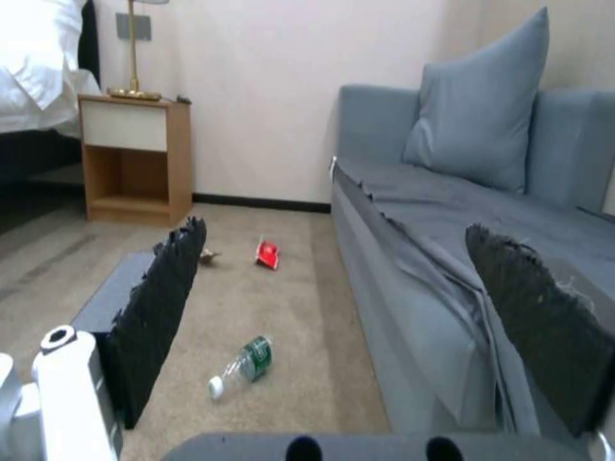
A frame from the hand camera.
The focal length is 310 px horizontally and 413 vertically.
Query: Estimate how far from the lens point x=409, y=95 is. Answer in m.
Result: Roughly 1.666m from the viewpoint.
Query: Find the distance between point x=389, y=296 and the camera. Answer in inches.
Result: The depth is 24.4in.
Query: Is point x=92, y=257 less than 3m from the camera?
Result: yes
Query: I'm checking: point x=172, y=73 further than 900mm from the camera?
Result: yes
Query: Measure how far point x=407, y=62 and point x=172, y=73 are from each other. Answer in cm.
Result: Best guess: 134.0cm.
